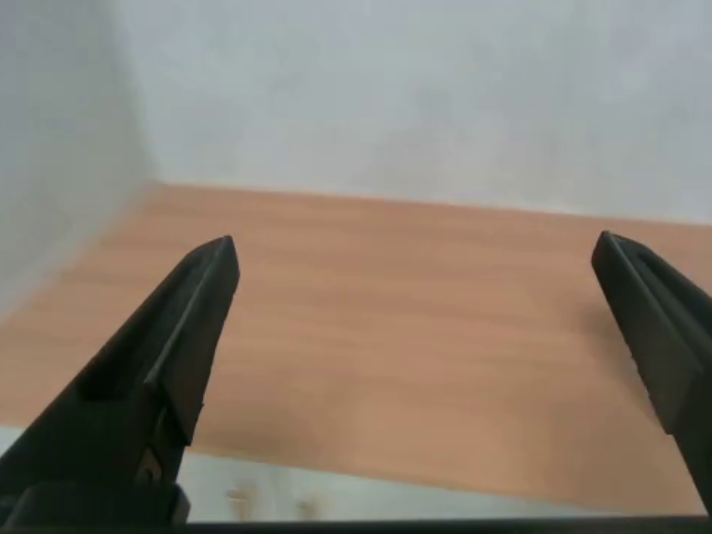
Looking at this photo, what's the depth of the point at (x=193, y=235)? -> 81.9 centimetres or so.
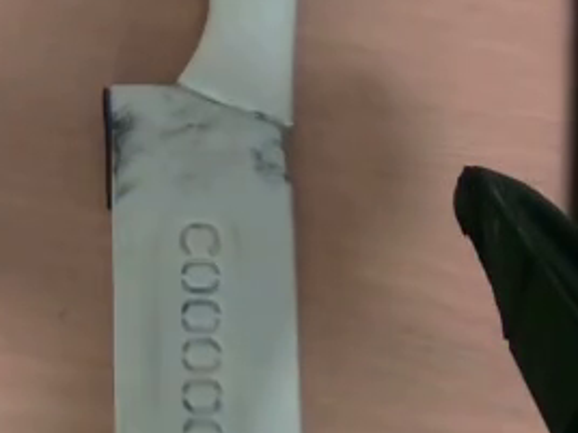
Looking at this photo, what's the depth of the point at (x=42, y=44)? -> 18.9 centimetres or so.
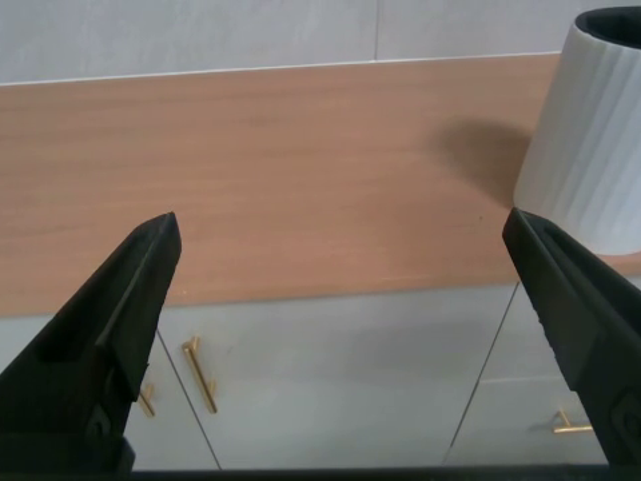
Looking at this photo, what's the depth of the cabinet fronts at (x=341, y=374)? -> 55.3 centimetres or so.
